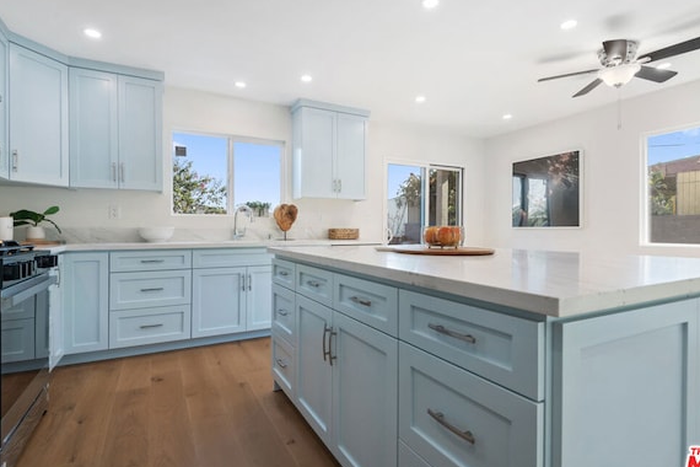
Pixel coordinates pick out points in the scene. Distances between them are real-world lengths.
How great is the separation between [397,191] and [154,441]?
164 inches

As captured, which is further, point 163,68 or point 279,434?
point 163,68

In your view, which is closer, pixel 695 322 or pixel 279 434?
pixel 695 322

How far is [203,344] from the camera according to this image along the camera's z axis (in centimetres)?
338

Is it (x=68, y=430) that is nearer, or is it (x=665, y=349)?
(x=665, y=349)

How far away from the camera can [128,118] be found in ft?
10.8

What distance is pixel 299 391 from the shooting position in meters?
1.92

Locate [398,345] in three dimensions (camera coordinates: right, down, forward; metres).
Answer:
(0.15, 0.34, 1.14)

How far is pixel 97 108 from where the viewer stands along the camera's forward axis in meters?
3.18

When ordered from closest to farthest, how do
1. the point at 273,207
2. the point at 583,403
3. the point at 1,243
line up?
the point at 583,403 → the point at 1,243 → the point at 273,207

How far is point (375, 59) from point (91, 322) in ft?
10.4

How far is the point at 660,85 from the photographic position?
3698mm

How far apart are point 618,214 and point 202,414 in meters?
4.63

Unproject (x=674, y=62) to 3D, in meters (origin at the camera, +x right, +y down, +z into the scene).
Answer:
(2.82, -1.49, 3.18)

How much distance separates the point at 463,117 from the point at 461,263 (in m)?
4.06

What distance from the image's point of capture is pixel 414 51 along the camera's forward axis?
3.02 meters

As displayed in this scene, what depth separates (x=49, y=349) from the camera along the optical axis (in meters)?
1.97

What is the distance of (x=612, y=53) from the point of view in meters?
2.80

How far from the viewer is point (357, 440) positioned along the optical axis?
138cm

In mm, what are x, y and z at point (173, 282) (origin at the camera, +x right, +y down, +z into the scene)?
(-1515, 415, 3200)

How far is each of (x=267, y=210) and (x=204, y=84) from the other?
4.77 ft

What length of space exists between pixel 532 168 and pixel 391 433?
499 centimetres

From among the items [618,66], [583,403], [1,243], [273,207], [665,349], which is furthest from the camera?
[273,207]
